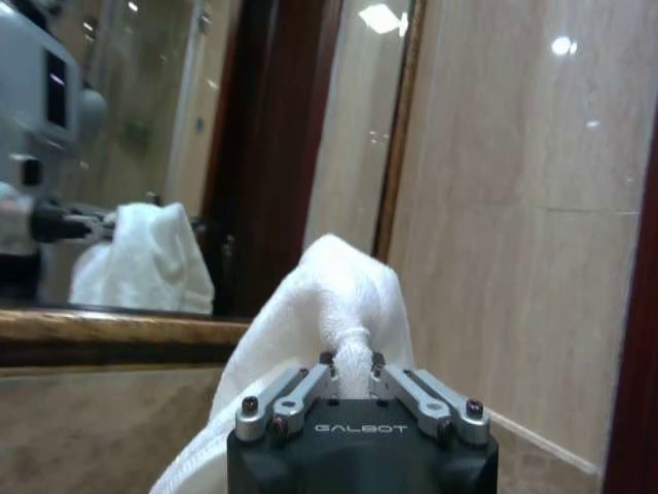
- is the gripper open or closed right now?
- It's closed, with its fingers pinching white fabric.
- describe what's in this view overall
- A black and silver Galbot gripper is holding a white cloth in front of a wood-framed mirror. The mirror reflects part of the robot and the cloth, and glossy beige wall panels with dark reddish-brown trim are around it.
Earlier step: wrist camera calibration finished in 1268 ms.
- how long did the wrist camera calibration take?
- 1268 ms
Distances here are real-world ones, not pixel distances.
- Judging from the image, how far is the spot at pixel (608, 342) from the spot at pixel (106, 411)?
- ~668 mm
- What's the distance to the spot at pixel (213, 187) from the camera position?
- ~1459 mm
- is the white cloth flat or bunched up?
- Bunched up
- The towel seen at (331, 327) to the spot at pixel (443, 125), how far?
- ~647 mm
